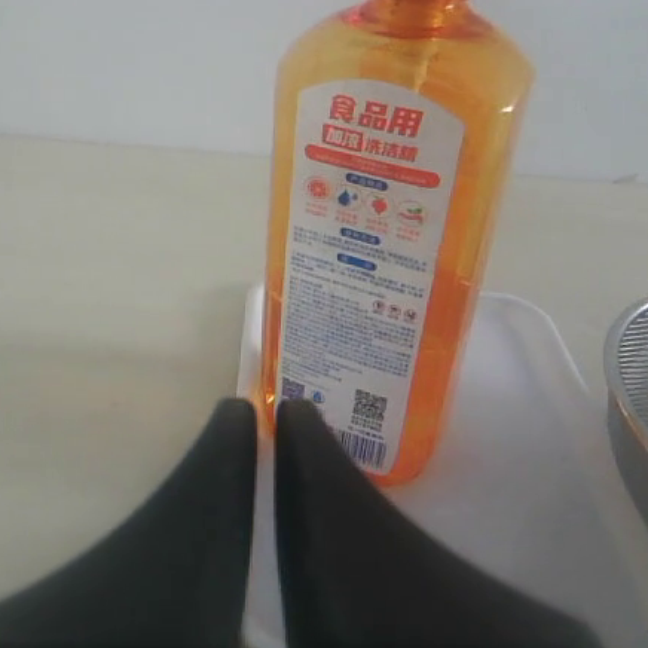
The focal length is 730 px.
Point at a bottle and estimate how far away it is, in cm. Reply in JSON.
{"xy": [402, 92], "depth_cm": 25.0}
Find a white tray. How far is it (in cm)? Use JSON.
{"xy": [520, 489], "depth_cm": 35.1}
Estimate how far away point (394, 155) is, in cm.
26.0
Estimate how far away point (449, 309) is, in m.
0.284
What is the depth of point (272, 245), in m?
0.306
